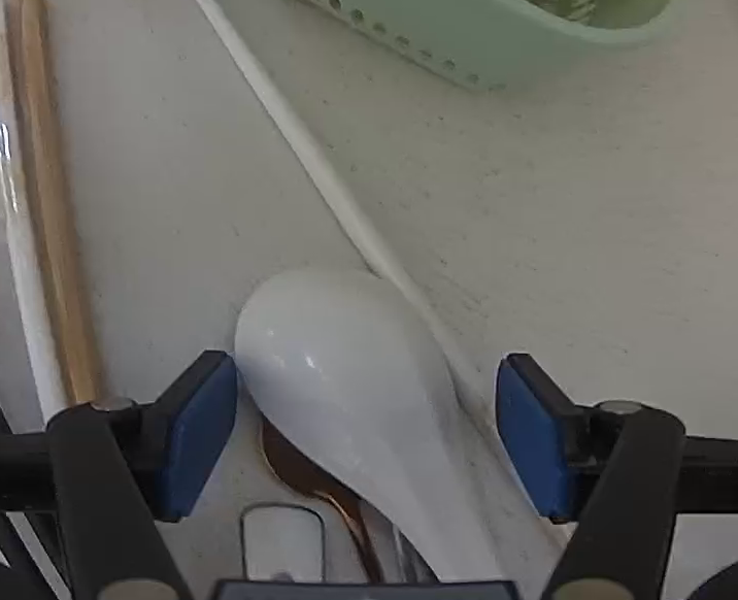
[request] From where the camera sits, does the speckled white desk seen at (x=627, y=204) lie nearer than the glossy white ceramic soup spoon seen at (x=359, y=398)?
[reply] nope
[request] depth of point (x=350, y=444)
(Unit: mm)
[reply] about 166 mm
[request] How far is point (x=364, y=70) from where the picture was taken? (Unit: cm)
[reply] about 21.4 cm
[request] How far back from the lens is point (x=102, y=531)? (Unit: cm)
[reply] about 7.3 cm
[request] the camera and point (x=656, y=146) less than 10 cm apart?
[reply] nope
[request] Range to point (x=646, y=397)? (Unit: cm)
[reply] about 20.7 cm
